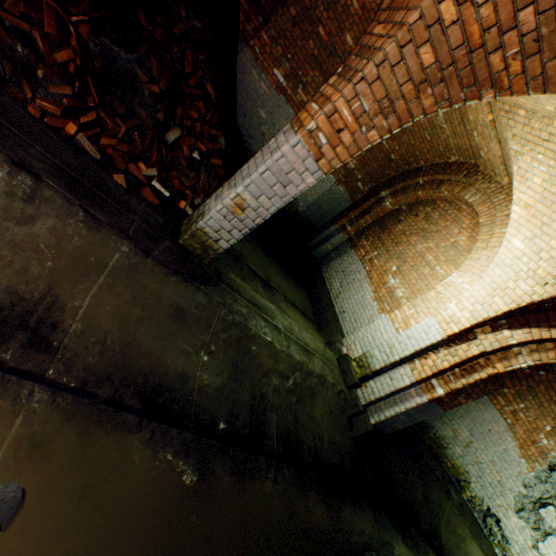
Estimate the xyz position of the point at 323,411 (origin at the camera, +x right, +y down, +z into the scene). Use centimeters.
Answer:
(71, 209, 468)

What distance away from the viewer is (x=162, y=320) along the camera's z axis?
3.00 m

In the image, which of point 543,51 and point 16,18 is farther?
point 16,18

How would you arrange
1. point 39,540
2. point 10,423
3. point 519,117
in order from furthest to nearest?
point 519,117, point 10,423, point 39,540

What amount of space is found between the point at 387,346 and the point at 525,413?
3453 millimetres

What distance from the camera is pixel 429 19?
2088 millimetres

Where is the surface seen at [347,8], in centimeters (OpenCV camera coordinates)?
(126, -485, 558)

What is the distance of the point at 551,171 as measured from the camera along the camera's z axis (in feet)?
13.3

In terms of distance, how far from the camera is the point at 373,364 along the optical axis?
5.37m

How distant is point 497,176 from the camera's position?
5913 mm

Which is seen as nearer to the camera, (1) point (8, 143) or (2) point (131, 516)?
(2) point (131, 516)

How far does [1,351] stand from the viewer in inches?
75.0

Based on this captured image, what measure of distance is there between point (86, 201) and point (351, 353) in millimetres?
4999

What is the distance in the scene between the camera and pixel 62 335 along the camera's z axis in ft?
7.38

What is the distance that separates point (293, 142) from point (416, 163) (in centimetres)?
625

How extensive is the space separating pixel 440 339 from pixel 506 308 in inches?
39.7

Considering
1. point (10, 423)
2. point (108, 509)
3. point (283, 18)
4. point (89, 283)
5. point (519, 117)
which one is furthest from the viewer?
point (283, 18)

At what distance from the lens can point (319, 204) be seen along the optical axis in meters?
8.65

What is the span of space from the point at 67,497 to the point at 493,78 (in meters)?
4.09

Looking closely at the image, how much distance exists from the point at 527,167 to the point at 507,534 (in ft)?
24.8

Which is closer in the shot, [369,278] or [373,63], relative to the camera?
[373,63]

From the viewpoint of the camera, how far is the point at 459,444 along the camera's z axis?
21.7 ft

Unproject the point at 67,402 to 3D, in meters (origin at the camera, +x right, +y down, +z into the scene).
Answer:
(-1.52, 0.90, 2.15)
